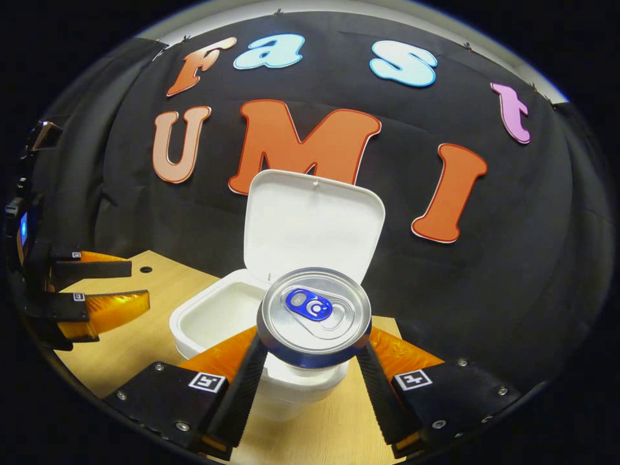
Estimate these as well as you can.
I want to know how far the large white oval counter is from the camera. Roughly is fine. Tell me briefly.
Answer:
I can't see the large white oval counter here.
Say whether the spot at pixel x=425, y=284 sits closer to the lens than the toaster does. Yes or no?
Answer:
No toaster in view, so I can't say.
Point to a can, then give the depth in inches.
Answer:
x=315, y=316, 4 inches
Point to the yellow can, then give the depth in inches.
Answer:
I can't spot any yellow can.
